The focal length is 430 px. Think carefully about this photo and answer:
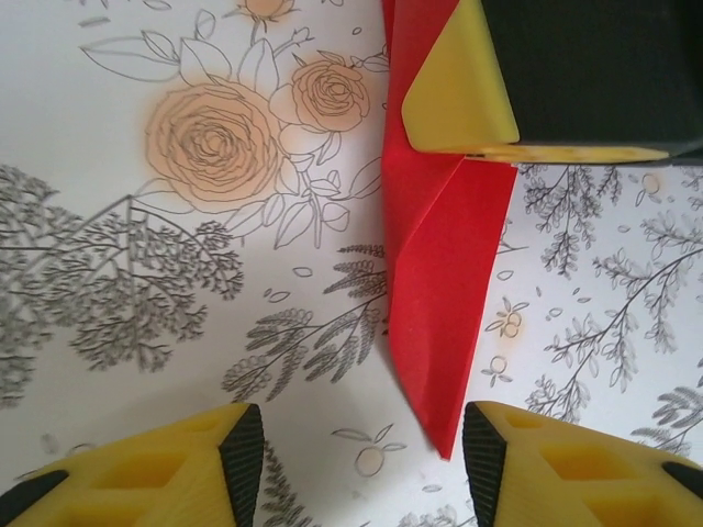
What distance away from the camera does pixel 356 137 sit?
0.14 m

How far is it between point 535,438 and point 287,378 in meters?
0.07

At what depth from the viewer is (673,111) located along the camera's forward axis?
0.08 m

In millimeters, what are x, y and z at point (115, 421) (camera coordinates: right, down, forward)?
(-60, 40, 107)

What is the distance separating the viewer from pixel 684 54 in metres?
0.08

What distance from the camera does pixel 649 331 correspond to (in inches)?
6.42

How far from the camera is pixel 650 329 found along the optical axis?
0.16m

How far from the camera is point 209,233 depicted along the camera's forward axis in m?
0.12

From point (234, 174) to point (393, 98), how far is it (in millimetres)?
53

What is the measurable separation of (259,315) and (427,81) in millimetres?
78

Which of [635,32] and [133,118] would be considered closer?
[635,32]

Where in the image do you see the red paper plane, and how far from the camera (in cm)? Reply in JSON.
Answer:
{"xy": [439, 275], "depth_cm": 13.9}

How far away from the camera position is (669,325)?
0.545 ft

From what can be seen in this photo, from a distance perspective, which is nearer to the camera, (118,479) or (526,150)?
(118,479)

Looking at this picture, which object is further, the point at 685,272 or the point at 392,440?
the point at 685,272

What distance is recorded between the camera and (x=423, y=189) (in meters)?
0.12

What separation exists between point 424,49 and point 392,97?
16 mm

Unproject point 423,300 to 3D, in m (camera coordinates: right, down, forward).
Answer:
(0.022, 0.011, 0.136)
